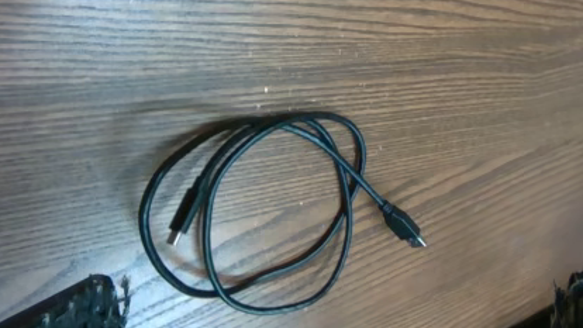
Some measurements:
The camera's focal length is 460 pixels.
d(the spot at pixel (572, 82), the spot at pixel (561, 206)) (centimeters): 13.4
range to the spot at pixel (502, 100) (centimeters): 36.0
the spot at pixel (380, 72) distance from viewpoint (centimeters): 29.8
the spot at pixel (97, 48) z-depth (centimeters): 22.3
depth offset the spot at pixel (561, 206) relative to the spot at pixel (102, 303) (centimeters): 35.5
the spot at pixel (321, 131) compared to the spot at pixel (572, 82), nearer: spot at pixel (321, 131)
